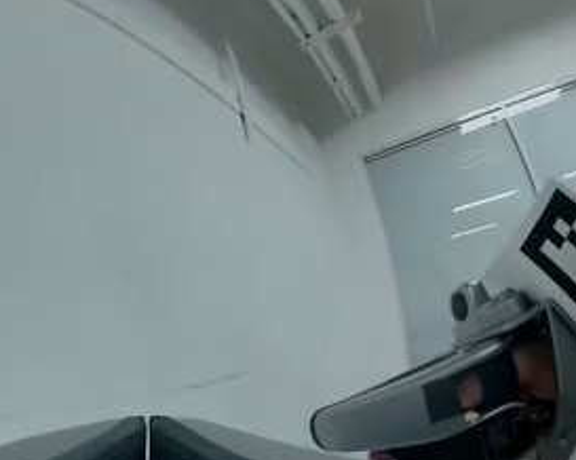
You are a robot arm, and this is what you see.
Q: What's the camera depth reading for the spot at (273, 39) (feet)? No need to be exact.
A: 7 feet
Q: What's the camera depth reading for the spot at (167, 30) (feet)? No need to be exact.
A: 4 feet
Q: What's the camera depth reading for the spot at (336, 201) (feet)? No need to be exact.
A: 8 feet
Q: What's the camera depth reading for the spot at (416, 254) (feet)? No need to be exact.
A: 7 feet
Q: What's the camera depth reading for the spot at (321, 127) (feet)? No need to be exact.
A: 9 feet
